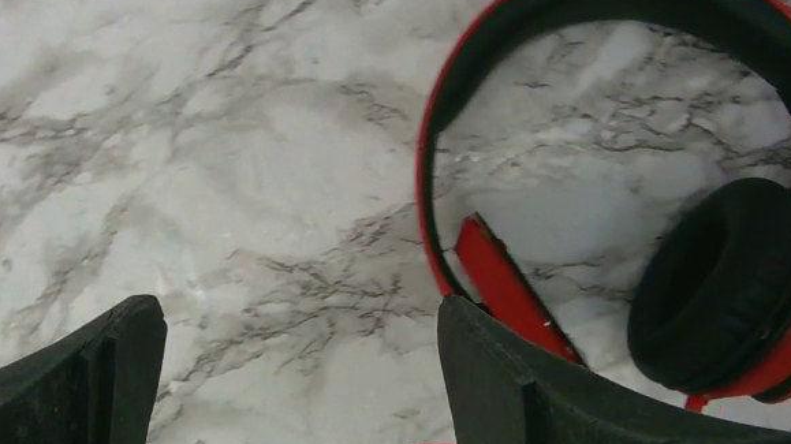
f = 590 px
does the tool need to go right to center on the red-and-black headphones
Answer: yes
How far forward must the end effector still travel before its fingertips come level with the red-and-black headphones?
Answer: About 2.9 cm, forward only.
